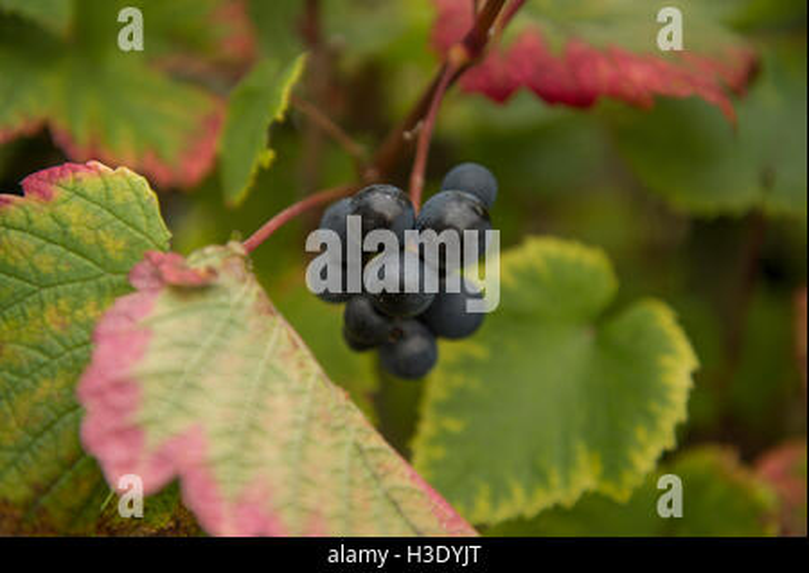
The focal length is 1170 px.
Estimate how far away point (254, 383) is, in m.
0.214
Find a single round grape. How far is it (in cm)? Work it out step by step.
Location: (453, 220)
Edges: (452, 191), (457, 266)
Apparent span = √((457 − 452)² + (266 − 191)²) = 75 px
Physical span ≈ 1.5 cm
Depth = focal length × physical span ÷ apparent span = 1170 × 1.5 ÷ 75 = 23.4 cm
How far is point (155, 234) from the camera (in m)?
0.227
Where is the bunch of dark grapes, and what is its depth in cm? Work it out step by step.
Location: (410, 272)
Edges: (385, 369), (455, 167)
Apparent span = √((455 − 385)² + (369 − 167)²) = 214 px
Physical span ≈ 4.4 cm
Depth = focal length × physical span ÷ apparent span = 1170 × 4.4 ÷ 214 = 24.1 cm
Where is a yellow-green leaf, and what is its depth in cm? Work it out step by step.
Location: (554, 392)
Edges: (446, 496), (640, 302)
Apparent span = √((640 − 446)² + (496 − 302)²) = 274 px
Physical span ≈ 7.0 cm
Depth = focal length × physical span ÷ apparent span = 1170 × 7.0 ÷ 274 = 29.9 cm
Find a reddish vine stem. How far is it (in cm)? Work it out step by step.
Location: (428, 135)
Edges: (414, 207), (448, 63)
Apparent span = √((448 − 414)² + (207 − 63)²) = 148 px
Physical span ≈ 3.2 cm
Depth = focal length × physical span ÷ apparent span = 1170 × 3.2 ÷ 148 = 25.3 cm
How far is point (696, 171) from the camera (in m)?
0.347
